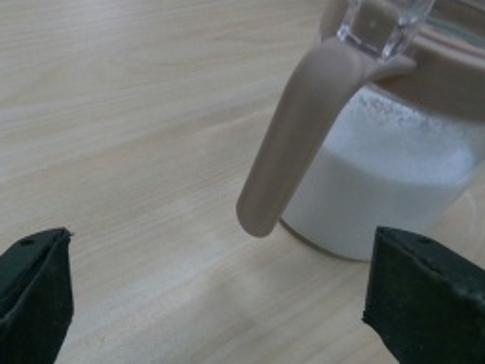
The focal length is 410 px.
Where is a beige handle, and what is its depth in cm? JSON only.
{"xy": [335, 69], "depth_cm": 11.0}
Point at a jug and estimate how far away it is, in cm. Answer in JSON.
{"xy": [406, 101], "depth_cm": 12.5}
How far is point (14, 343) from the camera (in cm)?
6.9
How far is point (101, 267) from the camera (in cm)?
16.0
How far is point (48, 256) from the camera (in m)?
0.086
